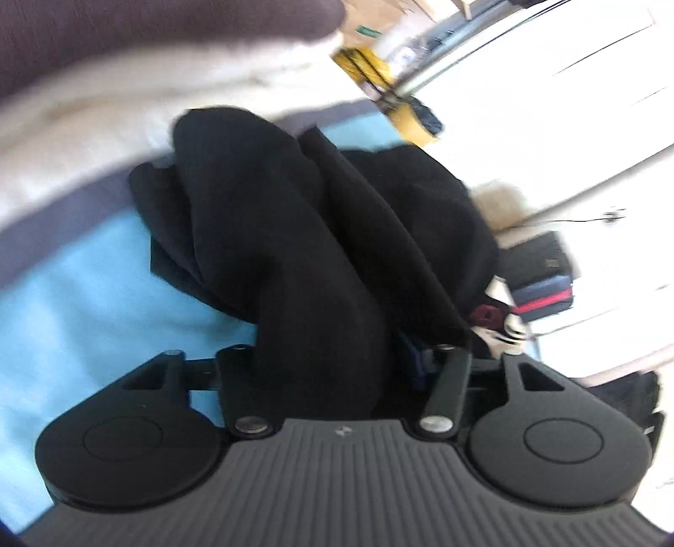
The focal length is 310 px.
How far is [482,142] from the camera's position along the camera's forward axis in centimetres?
151.5

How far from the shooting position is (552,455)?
0.142ft

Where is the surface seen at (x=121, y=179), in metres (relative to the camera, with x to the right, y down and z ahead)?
(-0.114, -0.043, 0.131)

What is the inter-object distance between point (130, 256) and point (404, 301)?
0.127 metres

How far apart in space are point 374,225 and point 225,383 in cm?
8.9

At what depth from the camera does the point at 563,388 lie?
0.064 m

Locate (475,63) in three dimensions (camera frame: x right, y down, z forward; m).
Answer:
(0.677, -0.976, 1.218)

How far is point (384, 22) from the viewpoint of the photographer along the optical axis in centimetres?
118.4

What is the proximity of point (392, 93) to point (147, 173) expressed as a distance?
1400 millimetres

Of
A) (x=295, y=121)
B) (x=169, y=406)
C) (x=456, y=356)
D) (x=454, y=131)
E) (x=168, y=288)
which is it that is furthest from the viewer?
(x=454, y=131)

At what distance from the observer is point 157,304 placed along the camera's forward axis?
0.127 meters

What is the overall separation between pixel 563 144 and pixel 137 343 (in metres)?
1.953

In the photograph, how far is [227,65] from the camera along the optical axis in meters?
0.167

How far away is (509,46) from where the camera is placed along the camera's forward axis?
3.571 feet

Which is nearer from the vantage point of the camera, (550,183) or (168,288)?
(168,288)

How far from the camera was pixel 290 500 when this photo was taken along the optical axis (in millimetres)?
42

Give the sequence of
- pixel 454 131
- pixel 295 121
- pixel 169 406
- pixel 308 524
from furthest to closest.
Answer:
pixel 454 131, pixel 295 121, pixel 169 406, pixel 308 524

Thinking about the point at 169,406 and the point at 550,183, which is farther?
the point at 550,183

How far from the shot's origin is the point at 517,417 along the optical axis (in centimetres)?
5.7

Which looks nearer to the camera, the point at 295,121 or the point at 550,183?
the point at 295,121

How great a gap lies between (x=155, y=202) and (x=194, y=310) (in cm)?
5.7

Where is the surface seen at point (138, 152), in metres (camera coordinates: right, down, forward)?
(-0.109, -0.059, 0.139)

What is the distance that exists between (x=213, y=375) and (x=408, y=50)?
1.670 metres
